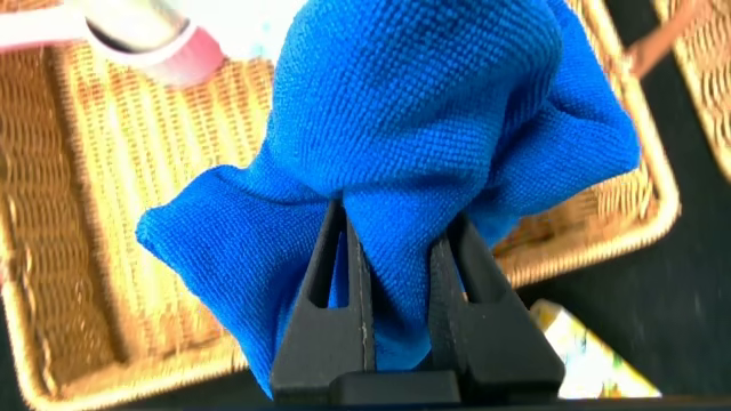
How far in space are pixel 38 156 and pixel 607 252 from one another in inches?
15.43

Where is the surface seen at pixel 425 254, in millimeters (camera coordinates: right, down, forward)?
(18, 14, 101)

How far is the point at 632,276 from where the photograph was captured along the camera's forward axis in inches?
10.21

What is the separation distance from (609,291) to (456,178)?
9.34 inches

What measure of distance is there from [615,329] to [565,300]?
3.8 centimetres

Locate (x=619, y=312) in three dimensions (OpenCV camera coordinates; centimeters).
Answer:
(18.4, 7.6, 25.7)

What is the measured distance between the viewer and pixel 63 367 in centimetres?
23.9

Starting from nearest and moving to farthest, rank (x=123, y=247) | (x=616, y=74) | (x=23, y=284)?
(x=616, y=74)
(x=23, y=284)
(x=123, y=247)

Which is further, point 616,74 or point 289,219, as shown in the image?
point 616,74

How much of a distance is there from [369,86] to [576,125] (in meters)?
0.065

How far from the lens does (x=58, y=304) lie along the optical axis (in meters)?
0.253

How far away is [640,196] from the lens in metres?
0.213

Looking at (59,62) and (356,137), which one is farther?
(59,62)

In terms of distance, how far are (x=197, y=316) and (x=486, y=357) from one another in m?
0.264

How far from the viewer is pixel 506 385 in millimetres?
68

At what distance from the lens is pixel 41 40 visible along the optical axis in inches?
9.84

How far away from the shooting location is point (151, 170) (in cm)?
30.1

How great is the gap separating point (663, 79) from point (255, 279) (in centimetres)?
32.2

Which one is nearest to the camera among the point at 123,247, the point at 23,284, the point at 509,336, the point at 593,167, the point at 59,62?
the point at 509,336

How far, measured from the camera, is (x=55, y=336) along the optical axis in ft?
0.796

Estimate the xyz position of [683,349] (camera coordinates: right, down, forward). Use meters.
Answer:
(0.223, 0.100, 0.251)

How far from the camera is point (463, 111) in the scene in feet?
0.289

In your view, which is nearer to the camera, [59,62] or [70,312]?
[70,312]
